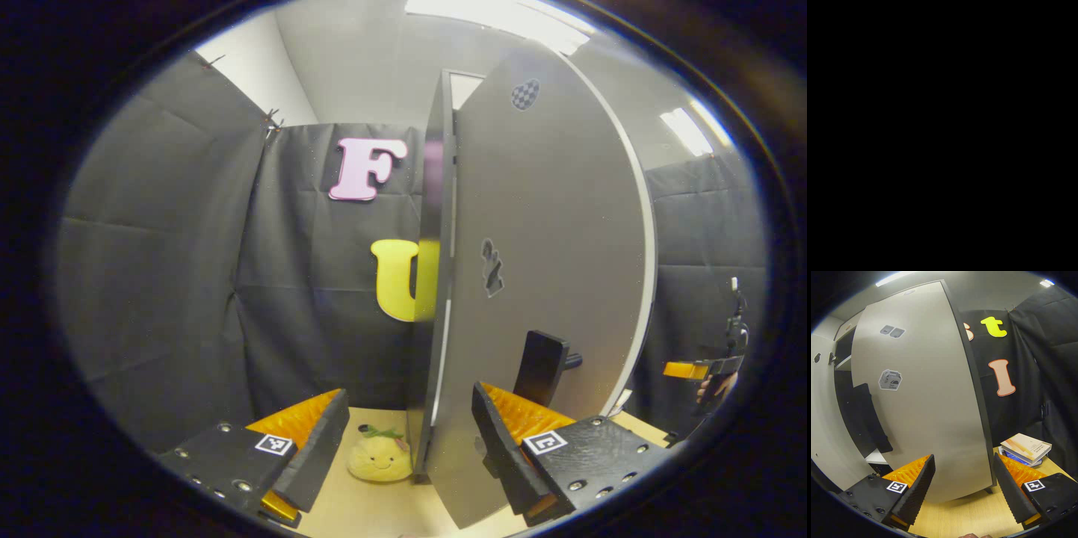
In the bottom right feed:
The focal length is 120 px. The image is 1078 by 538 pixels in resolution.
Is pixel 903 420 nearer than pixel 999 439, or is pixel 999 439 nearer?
pixel 903 420

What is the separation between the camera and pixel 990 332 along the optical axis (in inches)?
27.69

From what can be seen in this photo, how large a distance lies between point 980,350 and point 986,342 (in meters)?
0.099

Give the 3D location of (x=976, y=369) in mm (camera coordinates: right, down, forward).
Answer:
(66, -86, 235)

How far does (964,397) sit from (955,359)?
0.091 m

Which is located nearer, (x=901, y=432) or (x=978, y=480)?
(x=901, y=432)

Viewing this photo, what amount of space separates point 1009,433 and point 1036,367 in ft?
2.102

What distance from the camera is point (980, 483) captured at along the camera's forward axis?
0.296 meters

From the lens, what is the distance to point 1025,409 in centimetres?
78.0

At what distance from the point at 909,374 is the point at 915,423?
0.363 feet

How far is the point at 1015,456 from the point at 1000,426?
330mm

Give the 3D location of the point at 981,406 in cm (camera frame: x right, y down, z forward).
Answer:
(8.1, 0.6, 25.0)

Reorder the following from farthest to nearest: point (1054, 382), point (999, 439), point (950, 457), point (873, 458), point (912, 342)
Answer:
point (999, 439) > point (1054, 382) > point (873, 458) > point (950, 457) > point (912, 342)

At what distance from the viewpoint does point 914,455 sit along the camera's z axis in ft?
0.802

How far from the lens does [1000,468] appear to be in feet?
0.324

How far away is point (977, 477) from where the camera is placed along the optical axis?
0.287 metres

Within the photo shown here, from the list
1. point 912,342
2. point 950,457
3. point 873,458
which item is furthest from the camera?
point 873,458

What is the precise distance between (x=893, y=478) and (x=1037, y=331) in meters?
1.005

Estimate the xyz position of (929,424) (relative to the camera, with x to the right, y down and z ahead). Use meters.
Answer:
(-0.032, 0.046, 0.240)

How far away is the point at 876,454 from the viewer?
403 mm

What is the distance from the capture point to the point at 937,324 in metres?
0.207

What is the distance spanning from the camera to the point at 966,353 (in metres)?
0.227

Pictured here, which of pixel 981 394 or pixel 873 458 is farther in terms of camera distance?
pixel 873 458
